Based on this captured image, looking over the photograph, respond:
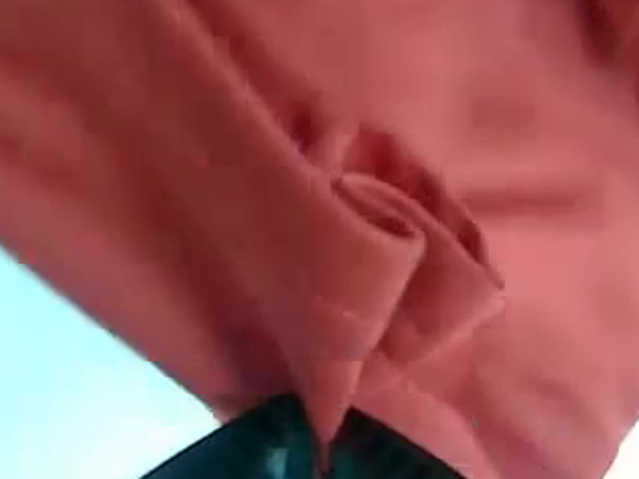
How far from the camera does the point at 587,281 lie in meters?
0.163

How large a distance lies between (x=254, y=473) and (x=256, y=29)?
0.073 metres

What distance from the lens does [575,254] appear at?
6.36 inches

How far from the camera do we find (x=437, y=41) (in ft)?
0.505

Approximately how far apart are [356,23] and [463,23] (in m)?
0.018

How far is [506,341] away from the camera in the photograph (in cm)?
16.3

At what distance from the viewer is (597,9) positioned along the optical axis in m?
0.154

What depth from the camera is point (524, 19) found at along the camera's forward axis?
15.5 cm

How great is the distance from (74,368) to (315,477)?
64 millimetres

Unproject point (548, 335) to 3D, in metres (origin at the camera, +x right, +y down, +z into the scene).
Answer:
(0.041, 0.017, 0.163)

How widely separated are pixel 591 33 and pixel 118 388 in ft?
0.352

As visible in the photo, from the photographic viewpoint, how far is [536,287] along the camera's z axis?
16.1 centimetres

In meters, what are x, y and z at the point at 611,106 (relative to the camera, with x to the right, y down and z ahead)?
(0.051, -0.023, 0.158)

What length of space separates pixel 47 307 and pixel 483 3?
9.5cm

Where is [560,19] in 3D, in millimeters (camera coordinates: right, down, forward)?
(41, -37, 155)

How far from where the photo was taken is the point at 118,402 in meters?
0.176

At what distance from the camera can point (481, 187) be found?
0.158m
